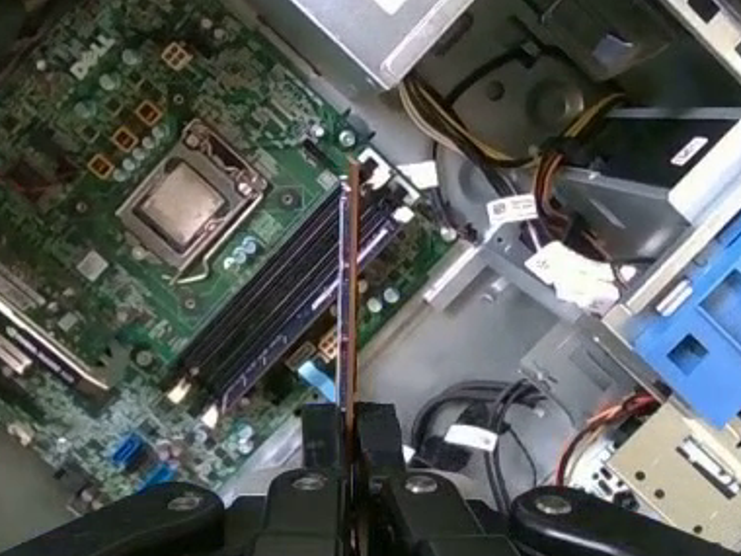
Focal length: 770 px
### Looking at the gripper camera image, is the CPU socket narrower than 3.6 cm?
No

### In the wrist camera's frame, what's the left/right, up/down and forward/back translation from the CPU socket at pixel (201, 190) to the motherboard at pixel (112, 254)?
4.8 cm to the left, 3.3 cm down, 0.9 cm forward

